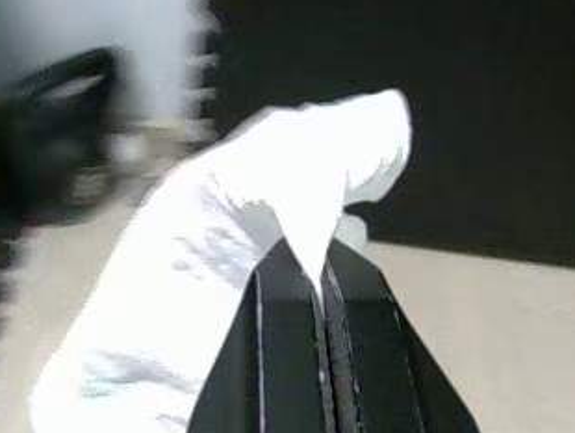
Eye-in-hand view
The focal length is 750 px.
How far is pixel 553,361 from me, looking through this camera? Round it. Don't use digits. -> Ninety-five centimetres
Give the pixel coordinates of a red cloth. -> No red cloth in view
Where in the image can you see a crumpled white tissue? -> 210,272
